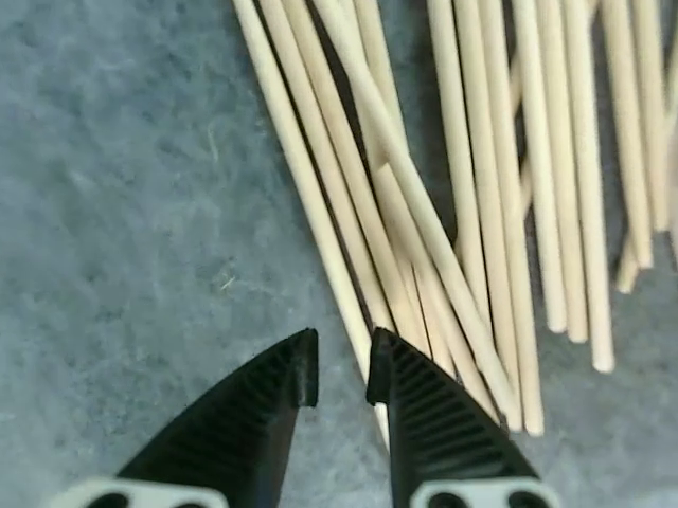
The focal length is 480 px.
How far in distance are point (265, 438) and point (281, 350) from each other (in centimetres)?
2.7

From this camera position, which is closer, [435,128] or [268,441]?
[268,441]

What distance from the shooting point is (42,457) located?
0.155 m

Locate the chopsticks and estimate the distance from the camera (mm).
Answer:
[466,212], 136 mm

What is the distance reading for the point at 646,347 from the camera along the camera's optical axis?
154 millimetres

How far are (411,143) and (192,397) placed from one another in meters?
0.103

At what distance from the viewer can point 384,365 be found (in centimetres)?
11.1

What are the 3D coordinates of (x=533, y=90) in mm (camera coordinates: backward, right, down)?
(-126, 48, -43)

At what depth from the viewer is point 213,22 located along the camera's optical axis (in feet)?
0.407

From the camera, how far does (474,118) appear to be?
127 mm

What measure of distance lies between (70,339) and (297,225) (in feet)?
0.252

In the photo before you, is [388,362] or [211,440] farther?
[388,362]

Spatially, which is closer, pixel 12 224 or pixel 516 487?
pixel 516 487

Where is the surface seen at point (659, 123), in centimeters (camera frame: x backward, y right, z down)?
(-13.2, 8.5, -3.6)

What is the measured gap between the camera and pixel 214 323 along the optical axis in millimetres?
145

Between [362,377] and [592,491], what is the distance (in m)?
0.093

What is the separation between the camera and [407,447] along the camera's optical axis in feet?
0.283

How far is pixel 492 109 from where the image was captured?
5.02 inches
